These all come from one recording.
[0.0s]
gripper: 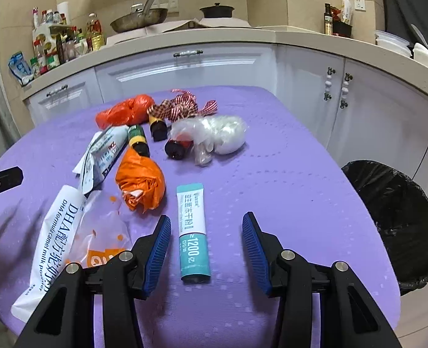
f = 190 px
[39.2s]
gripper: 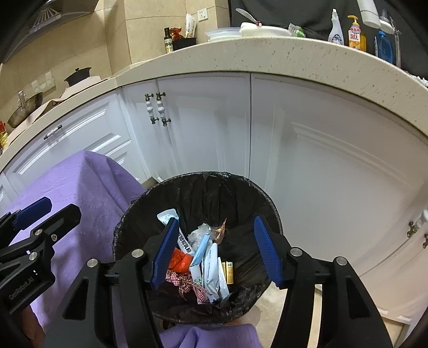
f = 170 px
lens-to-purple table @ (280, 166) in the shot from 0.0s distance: 185 mm
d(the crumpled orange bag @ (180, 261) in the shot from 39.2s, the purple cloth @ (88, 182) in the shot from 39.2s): 261 mm
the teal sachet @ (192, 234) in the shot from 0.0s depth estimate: 119 mm
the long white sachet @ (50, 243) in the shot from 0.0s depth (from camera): 93 mm
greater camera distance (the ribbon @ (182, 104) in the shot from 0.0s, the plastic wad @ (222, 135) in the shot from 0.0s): The ribbon
